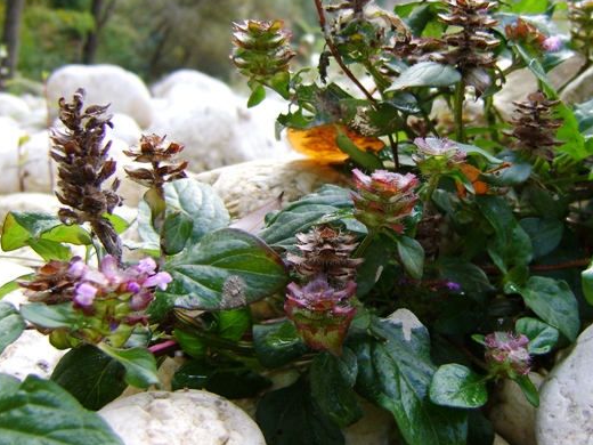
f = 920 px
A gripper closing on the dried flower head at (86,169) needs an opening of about 1.7 cm.
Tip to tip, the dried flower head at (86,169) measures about 5.2 cm.
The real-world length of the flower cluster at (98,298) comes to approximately 3.8 cm.
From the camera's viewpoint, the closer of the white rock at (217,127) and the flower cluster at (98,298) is the flower cluster.
